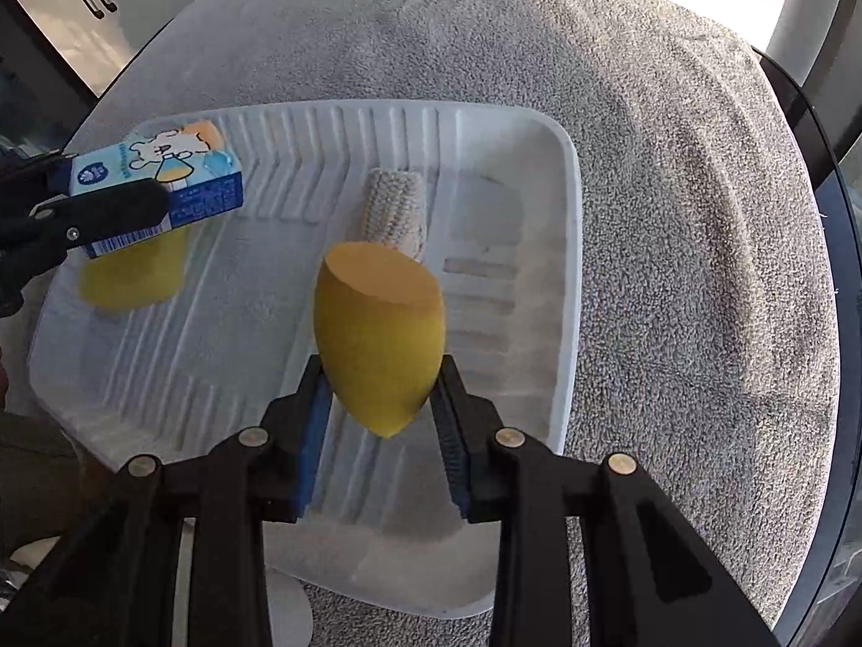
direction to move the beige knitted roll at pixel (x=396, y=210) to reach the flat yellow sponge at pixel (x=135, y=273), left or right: left
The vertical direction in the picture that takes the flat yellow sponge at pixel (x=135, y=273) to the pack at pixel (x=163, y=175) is up.
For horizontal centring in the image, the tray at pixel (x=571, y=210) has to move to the left.
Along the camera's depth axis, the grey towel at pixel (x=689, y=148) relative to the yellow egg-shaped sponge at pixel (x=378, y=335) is farther.
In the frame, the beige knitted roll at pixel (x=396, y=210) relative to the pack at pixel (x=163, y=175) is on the right.
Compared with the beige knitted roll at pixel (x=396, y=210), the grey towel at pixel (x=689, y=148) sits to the right in the photo.
